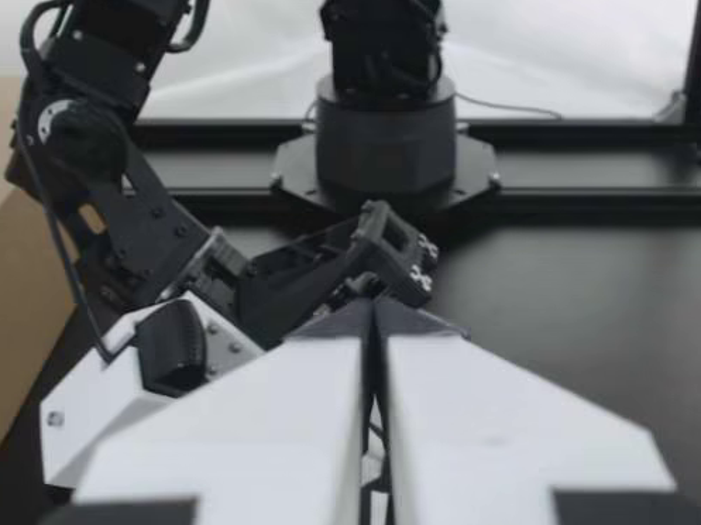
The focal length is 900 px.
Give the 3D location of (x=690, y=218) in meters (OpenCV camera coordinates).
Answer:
(0.288, -0.038, 0.753)

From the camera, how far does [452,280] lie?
0.68m

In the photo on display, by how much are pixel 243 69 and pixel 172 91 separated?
0.09m

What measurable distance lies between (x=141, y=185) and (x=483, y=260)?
0.38m

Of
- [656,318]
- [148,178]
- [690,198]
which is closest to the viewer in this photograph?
[148,178]

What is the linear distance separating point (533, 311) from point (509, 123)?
31.3 centimetres

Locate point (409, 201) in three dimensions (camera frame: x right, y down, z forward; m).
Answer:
(0.049, -0.051, 0.742)

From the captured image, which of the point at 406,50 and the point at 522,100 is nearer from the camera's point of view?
the point at 406,50

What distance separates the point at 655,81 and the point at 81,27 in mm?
724

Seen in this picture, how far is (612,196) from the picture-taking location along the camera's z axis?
759 mm

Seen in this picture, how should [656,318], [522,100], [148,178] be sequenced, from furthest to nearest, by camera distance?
[522,100] → [656,318] → [148,178]

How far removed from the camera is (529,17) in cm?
97.6

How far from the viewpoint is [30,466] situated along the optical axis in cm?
51.8

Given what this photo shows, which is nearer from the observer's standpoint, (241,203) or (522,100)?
(241,203)

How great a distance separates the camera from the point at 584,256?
702mm

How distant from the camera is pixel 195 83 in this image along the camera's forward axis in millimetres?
1055

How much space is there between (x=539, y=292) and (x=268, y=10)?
1.751ft

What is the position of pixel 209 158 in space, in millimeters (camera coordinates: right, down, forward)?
(-137, -101, 883)

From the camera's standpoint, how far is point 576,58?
97.9 centimetres

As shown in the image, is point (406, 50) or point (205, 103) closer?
point (406, 50)

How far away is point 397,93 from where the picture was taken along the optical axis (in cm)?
72.3

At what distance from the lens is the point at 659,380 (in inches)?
22.29

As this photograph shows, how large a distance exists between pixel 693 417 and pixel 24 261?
41.8 cm
